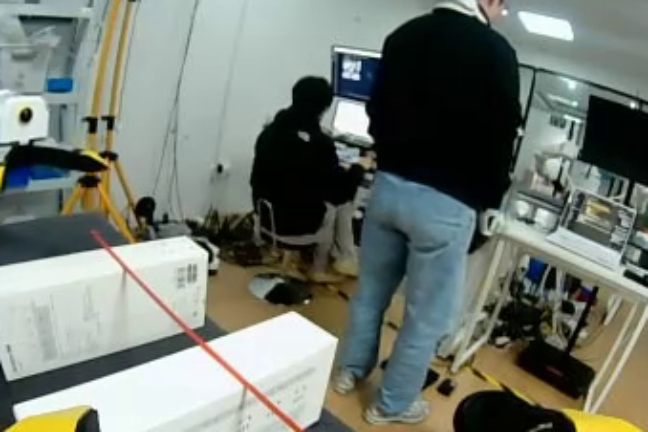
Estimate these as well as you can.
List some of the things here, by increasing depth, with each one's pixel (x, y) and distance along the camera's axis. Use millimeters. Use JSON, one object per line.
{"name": "computer monitor", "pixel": [354, 69], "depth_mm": 2455}
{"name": "computer monitor", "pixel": [348, 119], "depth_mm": 2630}

